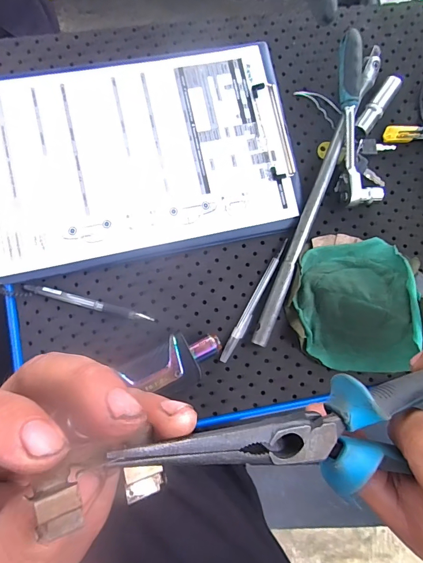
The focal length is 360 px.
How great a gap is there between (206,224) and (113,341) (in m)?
0.165

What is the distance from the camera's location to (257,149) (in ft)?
1.379

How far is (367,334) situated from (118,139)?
34.4 cm

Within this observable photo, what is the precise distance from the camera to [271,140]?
422mm

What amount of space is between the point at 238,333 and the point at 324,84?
1.047 feet

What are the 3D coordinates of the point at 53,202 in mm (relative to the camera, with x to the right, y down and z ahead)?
(-170, -85, 392)

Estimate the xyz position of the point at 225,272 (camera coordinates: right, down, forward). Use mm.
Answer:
(16, -11, 411)

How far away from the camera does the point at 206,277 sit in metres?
0.408

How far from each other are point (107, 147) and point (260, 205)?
0.605 feet

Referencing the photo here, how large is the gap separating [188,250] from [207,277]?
3.8 centimetres

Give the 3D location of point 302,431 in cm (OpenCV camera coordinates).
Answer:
(3.5, 5.8, 14.0)

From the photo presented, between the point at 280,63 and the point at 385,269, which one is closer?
the point at 385,269

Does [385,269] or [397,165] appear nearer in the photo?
[385,269]

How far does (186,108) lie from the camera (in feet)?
1.370

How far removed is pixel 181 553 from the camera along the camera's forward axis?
0.246m

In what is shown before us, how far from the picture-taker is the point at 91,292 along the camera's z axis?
1.302 feet

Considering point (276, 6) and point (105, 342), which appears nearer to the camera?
point (105, 342)

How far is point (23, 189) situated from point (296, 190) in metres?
0.302

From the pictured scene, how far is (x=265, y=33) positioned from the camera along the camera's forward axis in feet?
1.449

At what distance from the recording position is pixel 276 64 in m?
0.439

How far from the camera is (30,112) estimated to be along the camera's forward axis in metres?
0.398
